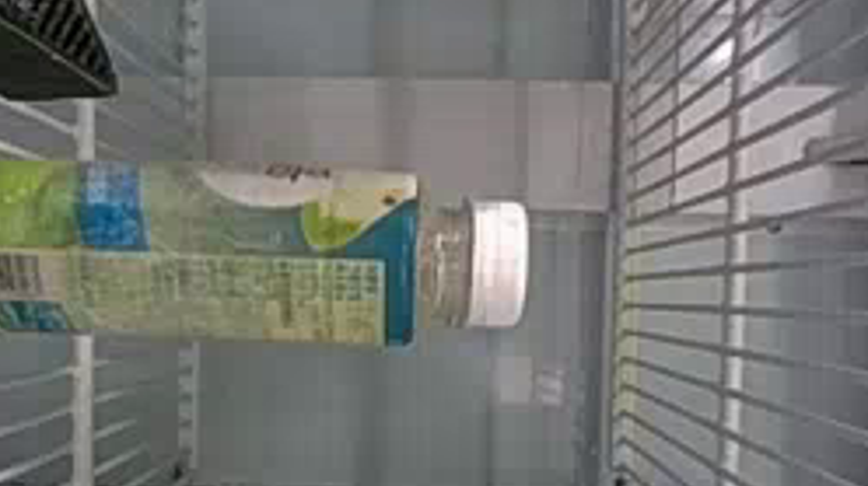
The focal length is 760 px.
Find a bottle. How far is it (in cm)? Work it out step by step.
Position in the image: (204, 249)
Endpoints: (221, 336), (227, 168)
Size in the image = √((227 - 221)² + (336 - 168)²) = 168 px
True size ≈ 5.0 cm
Distance from the camera = focal length × true size / size in the image = 760 × 5.0 / 168 = 22.6 cm
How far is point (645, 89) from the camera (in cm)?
46.4
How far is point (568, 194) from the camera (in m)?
0.491
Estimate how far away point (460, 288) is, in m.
0.234
